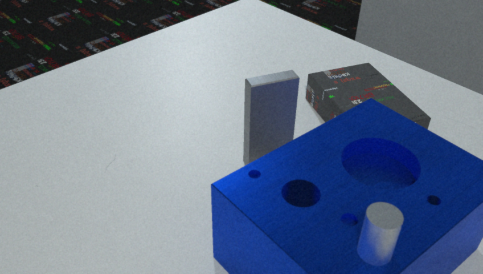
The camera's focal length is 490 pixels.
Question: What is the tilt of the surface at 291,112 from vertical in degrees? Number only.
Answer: 0

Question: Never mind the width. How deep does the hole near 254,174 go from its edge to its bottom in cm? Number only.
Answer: 0.3

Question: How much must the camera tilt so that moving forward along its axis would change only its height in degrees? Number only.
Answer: 52

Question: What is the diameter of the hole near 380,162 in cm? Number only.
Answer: 4.4

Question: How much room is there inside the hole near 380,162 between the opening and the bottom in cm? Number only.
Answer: 1.2

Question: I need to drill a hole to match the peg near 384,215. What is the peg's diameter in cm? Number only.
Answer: 1.6

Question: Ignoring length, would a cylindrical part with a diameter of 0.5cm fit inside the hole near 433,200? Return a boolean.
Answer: True

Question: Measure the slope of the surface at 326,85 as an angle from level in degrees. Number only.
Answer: 0

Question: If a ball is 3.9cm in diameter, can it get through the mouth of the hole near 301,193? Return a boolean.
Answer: False

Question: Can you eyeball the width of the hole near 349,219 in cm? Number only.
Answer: 0.8

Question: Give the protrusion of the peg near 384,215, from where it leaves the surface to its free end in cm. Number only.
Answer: 2.4

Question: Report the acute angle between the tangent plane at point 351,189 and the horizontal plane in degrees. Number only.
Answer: 0

